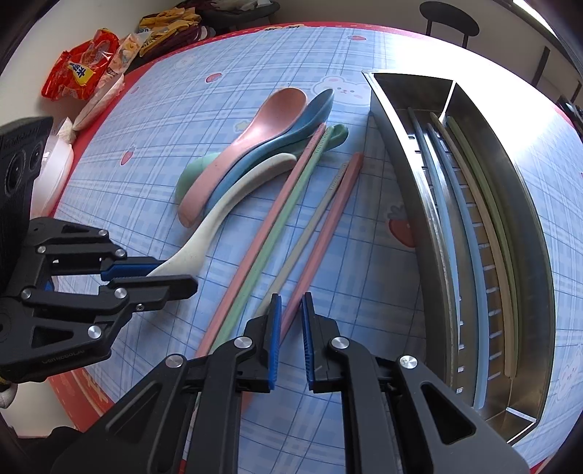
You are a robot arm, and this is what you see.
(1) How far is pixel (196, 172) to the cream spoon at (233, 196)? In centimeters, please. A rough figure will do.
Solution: approximately 4 centimetres
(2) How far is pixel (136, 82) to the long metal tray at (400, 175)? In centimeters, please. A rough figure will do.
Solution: approximately 59 centimetres
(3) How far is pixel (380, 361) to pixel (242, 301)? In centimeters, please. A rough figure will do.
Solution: approximately 9 centimetres
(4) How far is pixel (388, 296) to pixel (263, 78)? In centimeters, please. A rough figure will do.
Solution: approximately 25 centimetres
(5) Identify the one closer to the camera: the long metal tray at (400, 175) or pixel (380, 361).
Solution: pixel (380, 361)
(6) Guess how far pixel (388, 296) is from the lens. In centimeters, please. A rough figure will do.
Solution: approximately 12 centimetres
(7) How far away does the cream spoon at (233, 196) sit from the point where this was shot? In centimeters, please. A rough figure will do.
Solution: approximately 14 centimetres
